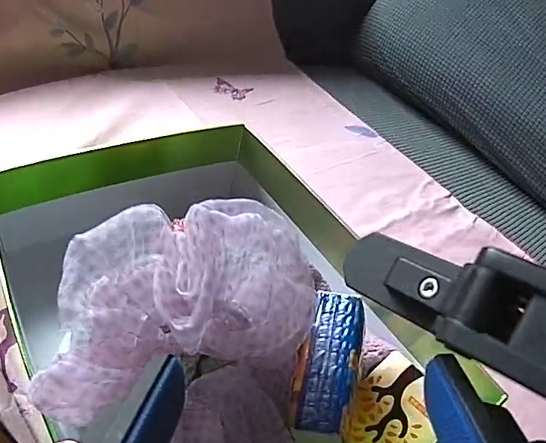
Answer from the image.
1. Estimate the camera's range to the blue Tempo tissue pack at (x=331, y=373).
18.8 cm.
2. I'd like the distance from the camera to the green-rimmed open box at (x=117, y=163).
30.6 cm.
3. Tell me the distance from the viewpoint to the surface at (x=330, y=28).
72.1 cm.
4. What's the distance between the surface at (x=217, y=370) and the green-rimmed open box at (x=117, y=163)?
19.8 cm.
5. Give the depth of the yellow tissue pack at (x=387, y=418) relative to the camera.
21.6 cm.
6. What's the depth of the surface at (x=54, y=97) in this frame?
45.4 cm.
